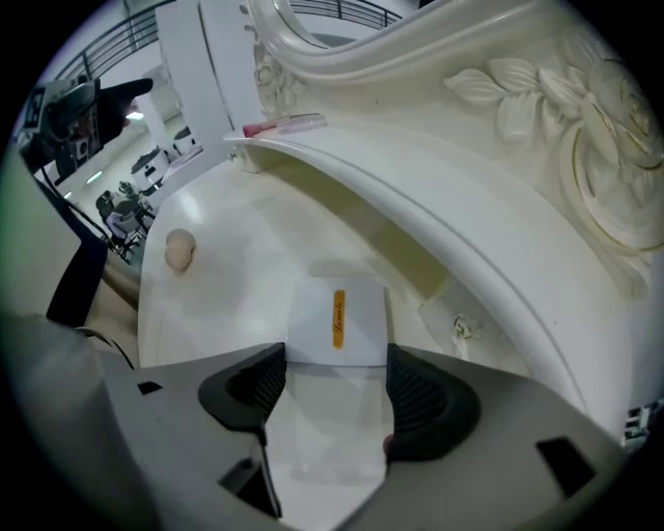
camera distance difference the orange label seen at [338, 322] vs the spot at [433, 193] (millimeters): 47
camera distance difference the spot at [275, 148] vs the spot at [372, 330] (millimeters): 36
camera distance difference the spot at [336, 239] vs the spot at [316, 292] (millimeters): 54
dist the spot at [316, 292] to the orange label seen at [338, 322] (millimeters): 26
